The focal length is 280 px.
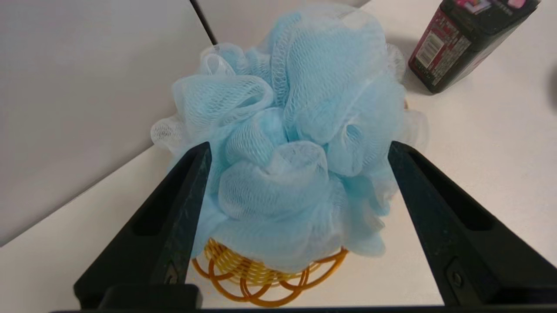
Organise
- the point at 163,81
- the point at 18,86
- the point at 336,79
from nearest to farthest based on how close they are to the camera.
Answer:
the point at 336,79 → the point at 18,86 → the point at 163,81

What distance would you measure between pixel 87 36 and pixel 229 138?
0.110 meters

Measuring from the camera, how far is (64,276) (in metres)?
0.248

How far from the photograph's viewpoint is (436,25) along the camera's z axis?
199mm

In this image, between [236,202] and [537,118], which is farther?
[537,118]

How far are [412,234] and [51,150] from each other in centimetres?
28.6

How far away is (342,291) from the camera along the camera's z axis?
0.220 metres

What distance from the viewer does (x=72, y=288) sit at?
24.4 centimetres

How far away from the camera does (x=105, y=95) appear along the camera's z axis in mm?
196

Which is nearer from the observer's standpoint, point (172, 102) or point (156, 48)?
point (156, 48)

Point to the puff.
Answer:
(296, 143)

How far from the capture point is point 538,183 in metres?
0.225

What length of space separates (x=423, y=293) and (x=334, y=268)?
72mm

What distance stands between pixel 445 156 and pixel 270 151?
189 millimetres

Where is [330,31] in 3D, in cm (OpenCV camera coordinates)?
(2.3, -5.5, 12.0)

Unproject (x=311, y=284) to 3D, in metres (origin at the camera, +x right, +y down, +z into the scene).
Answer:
(0.025, 0.095, 0.209)

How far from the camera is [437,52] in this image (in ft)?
0.700

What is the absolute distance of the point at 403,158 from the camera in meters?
0.113
